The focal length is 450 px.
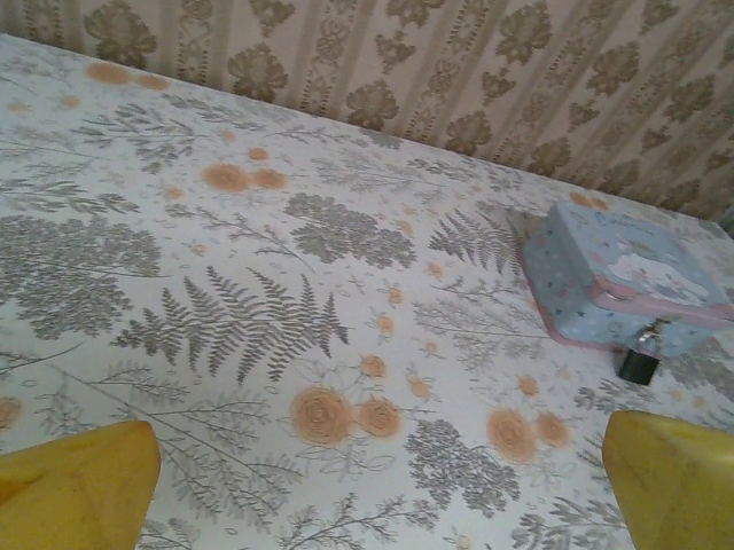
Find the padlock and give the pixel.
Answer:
(639,362)

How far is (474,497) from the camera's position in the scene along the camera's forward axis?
0.29 meters

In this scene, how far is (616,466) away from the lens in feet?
0.29

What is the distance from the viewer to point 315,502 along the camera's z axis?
257 mm

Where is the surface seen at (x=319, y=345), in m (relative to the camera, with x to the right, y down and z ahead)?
(-0.038, 0.051, 0.329)

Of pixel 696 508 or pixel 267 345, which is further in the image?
pixel 267 345

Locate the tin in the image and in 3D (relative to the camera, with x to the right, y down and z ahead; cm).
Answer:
[619, 281], at (22.0, 0.5, 39.3)

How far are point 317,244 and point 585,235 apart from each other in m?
0.26

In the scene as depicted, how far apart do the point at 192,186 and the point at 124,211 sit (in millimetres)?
63

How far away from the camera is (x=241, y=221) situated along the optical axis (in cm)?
38.4

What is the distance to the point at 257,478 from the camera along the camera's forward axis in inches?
10.03

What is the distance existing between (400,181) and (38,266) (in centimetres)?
35.3

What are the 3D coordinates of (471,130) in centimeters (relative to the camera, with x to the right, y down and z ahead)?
(13.7, -19.8, 60.6)

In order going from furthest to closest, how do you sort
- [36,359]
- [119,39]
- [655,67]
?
[655,67] > [119,39] > [36,359]

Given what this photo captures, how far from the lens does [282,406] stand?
0.947 feet

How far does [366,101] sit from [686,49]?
411 millimetres

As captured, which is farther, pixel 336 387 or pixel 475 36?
pixel 475 36

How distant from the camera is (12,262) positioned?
287 millimetres

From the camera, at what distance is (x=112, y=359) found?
0.27m
